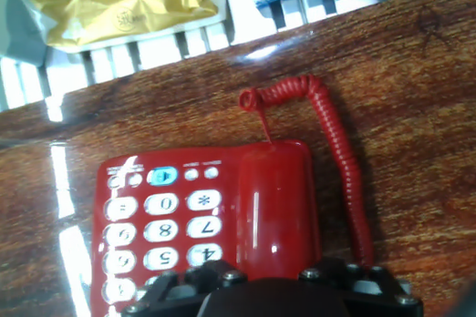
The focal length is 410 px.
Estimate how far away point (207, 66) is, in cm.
32.3
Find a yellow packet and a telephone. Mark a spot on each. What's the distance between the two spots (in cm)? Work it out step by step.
Yellow packet: at (96, 15), depth ≈ 30.4 cm
Telephone: at (199, 204), depth ≈ 28.6 cm
Offset in the image plane ≈ 15.7 cm
Depth offset = 30.4 - 28.6 = 1.8 cm
Straight-line distance = √(offset in the image plane² + depth offset²) = √(15.7² + 1.8²) = 15.8 cm
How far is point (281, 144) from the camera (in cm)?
28.9
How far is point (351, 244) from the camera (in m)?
0.306
